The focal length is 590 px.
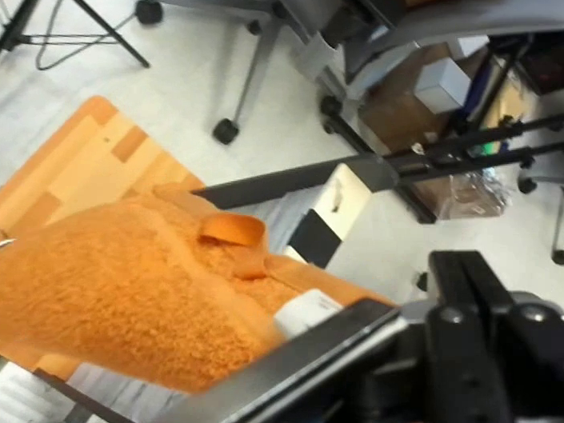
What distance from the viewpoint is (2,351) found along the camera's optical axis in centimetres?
87.7

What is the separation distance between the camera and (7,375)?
2.874 ft

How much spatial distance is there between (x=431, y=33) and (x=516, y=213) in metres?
1.379

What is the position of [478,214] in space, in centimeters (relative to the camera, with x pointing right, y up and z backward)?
(67.4, -1.0, -194.1)

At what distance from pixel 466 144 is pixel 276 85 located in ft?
2.015

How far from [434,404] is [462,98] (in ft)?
5.634

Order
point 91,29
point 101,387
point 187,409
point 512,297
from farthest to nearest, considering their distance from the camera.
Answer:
1. point 91,29
2. point 101,387
3. point 512,297
4. point 187,409

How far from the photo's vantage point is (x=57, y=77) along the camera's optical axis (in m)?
1.548

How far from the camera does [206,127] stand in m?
1.730

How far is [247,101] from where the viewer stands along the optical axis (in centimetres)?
179.5

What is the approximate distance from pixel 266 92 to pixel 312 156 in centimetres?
24.2

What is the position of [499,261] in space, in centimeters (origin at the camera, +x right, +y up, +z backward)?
(88.7, -20.5, -229.4)

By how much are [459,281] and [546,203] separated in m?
2.604

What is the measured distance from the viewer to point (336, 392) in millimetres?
105

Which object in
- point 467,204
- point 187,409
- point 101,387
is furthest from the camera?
point 467,204

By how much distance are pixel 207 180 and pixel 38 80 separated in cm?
47.0

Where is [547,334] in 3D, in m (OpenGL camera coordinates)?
(0.056, -0.026, -0.117)

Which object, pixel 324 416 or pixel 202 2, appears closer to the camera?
pixel 324 416

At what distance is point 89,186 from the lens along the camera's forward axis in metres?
0.970

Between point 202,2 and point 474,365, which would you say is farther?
point 202,2

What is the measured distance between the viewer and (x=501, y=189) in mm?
1807

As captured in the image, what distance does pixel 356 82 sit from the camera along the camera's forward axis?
5.508ft

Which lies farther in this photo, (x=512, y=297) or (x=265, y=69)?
(x=265, y=69)
